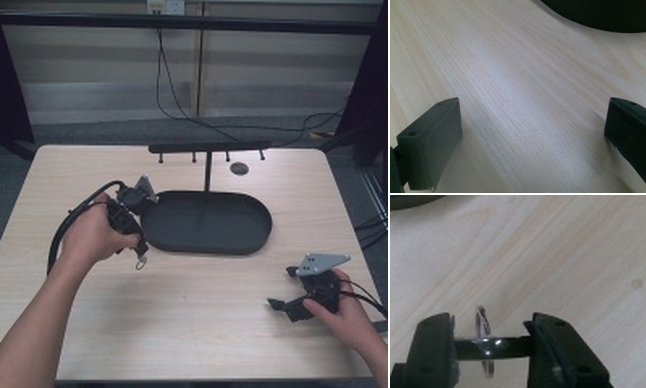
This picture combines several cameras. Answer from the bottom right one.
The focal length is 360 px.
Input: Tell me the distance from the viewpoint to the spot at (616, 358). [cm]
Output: That's 21.7cm.
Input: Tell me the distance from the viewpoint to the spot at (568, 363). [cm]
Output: That's 8.2cm.
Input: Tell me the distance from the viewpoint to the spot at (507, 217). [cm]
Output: That's 19.8cm.
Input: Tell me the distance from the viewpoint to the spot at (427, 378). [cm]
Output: That's 7.4cm.
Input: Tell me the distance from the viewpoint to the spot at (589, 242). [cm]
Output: That's 21.1cm.
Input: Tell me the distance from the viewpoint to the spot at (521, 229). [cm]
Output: That's 20.0cm.
